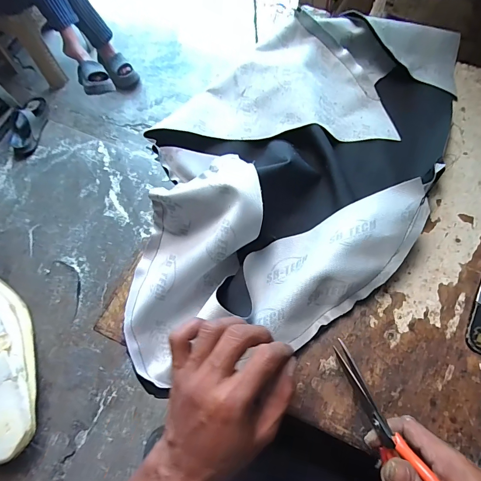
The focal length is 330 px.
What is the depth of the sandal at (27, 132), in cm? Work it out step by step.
Opposite edges: (41, 97), (16, 159)
Actual size: about 27.0 cm
Size in pixels = sqrt((41 - 16)^2 + (159 - 97)^2) = 67 px
Depth = focal length * actual size / size in pixels = 330 * 27.0 / 67 = 133.0 cm
